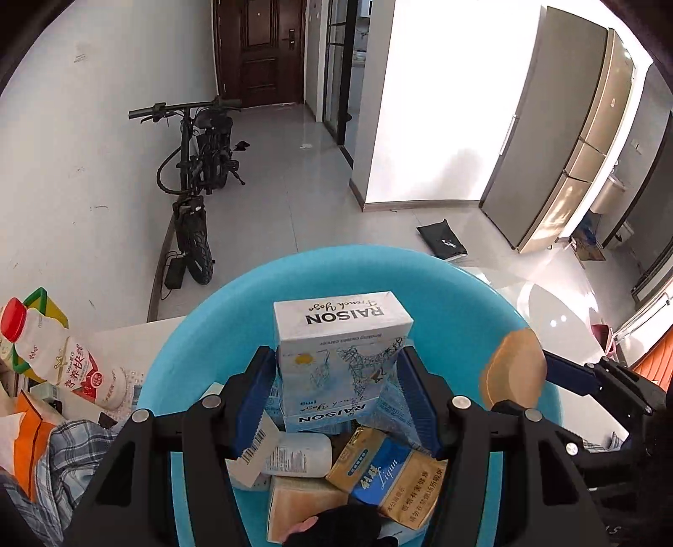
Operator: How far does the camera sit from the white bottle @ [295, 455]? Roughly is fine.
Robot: Approximately 16 centimeters
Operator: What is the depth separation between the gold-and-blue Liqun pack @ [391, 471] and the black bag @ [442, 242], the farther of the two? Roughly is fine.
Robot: Approximately 127 centimeters
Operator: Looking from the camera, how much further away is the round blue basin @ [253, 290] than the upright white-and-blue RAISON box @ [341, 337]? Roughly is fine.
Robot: Approximately 6 centimeters
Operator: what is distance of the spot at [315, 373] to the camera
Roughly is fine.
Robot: Approximately 10 centimeters
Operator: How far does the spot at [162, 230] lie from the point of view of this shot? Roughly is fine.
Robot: Approximately 128 centimeters
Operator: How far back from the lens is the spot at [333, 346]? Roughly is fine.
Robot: Approximately 10 centimeters
